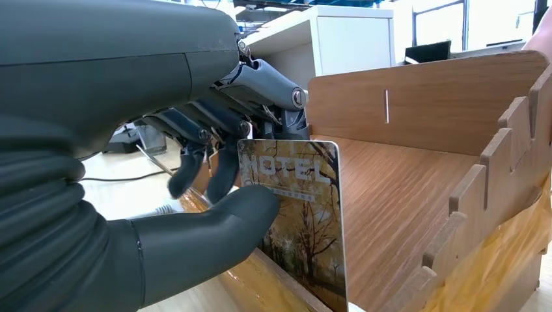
For this image, determine the depth of the spot at pixel (153, 135). Use m.
Answer:
0.786 meters.
How far away does the spot at pixel (482, 61) sit from the point where this was shot in m?
Answer:
0.179 meters.
What is the Euclidean distance between the spot at pixel (482, 61) and the spot at pixel (153, 135) in m?
Answer:
0.770 meters.
